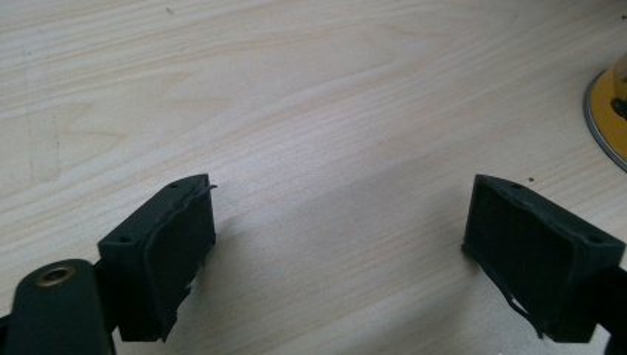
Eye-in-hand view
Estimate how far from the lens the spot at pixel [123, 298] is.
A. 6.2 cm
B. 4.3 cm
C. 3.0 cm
A
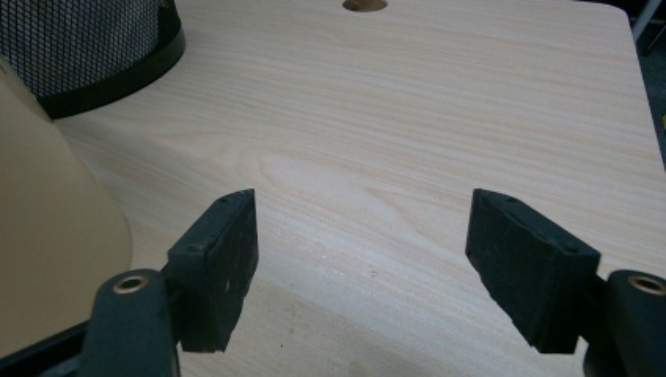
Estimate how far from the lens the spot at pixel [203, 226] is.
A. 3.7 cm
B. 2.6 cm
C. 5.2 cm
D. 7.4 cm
D
